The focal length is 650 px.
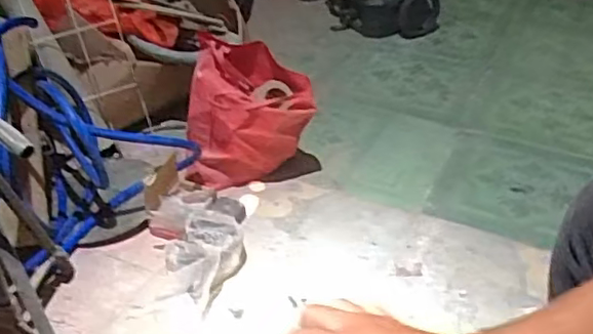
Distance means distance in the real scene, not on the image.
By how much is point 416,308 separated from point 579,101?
0.924 meters

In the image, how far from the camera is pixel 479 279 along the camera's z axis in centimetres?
123.4

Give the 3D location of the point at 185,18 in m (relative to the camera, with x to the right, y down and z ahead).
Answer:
(-0.277, -0.368, 1.618)

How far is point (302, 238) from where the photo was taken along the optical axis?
1.314 m

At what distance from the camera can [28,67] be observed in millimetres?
1267

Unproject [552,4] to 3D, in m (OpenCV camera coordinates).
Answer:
(0.878, -0.557, 2.267)

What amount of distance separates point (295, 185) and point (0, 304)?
663 millimetres

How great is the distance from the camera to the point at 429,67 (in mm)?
1891

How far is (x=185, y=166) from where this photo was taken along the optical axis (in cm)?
140.4

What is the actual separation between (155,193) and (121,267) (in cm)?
16.8

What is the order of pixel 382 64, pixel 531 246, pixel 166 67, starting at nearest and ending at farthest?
pixel 531 246 < pixel 166 67 < pixel 382 64

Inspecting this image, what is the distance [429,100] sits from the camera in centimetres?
174.0

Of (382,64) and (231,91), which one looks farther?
(382,64)

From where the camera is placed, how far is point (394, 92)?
5.820 ft

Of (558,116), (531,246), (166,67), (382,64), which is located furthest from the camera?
(382,64)

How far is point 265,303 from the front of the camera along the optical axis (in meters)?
1.168

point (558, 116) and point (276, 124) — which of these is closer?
point (276, 124)

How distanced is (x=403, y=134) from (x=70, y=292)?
0.879m

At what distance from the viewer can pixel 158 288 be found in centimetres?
118.4

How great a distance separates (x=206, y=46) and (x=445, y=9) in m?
1.058

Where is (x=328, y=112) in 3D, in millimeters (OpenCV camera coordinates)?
(84, -142, 1693)

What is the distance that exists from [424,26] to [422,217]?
0.922 metres

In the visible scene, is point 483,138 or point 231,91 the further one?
point 483,138
